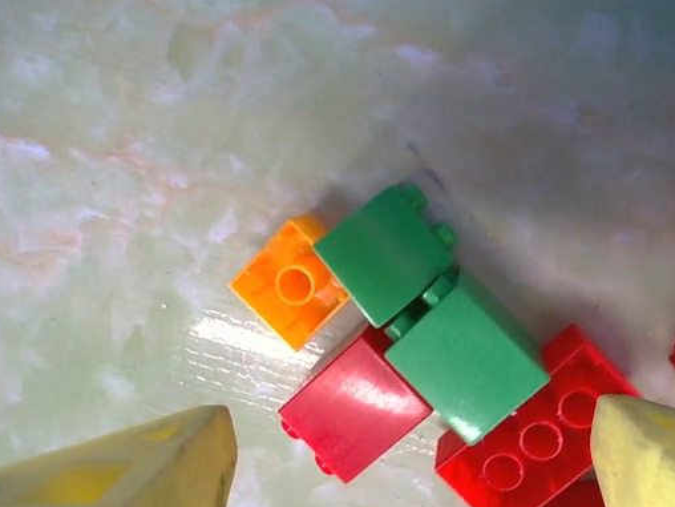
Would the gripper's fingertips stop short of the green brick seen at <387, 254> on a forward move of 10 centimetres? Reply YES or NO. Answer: NO
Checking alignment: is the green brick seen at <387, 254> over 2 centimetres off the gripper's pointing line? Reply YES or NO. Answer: NO
